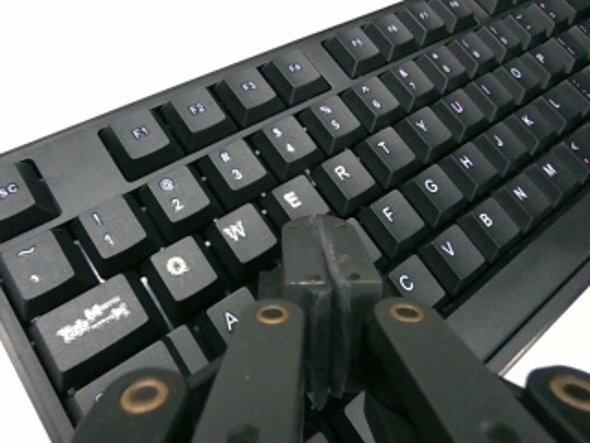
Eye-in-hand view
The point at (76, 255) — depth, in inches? 3.8 inches
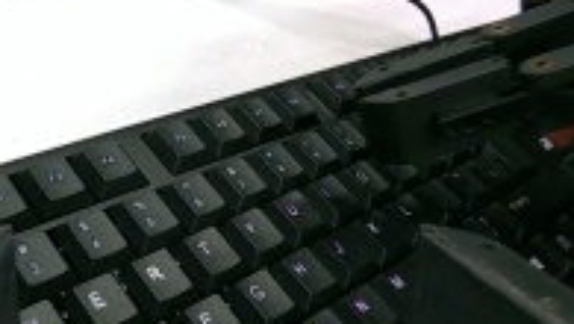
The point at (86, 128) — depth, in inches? 8.9 inches
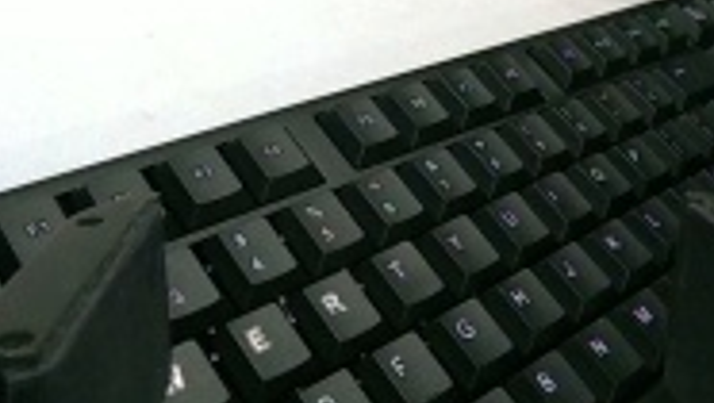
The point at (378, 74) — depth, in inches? 10.2 inches
